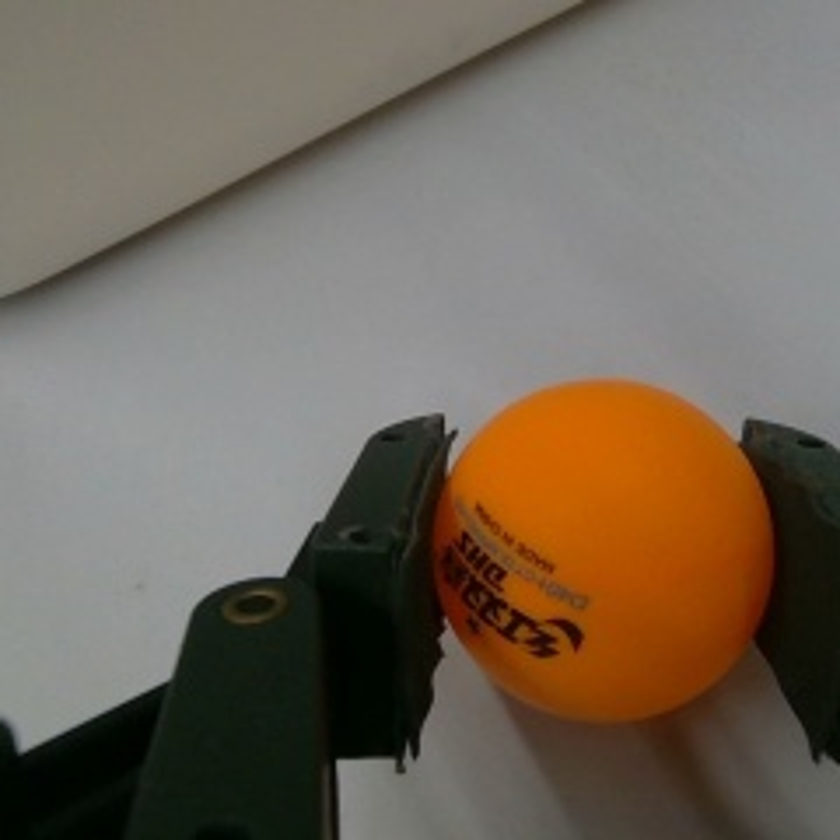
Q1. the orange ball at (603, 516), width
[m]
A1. 0.03 m

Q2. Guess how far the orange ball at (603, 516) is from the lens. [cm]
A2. 6 cm

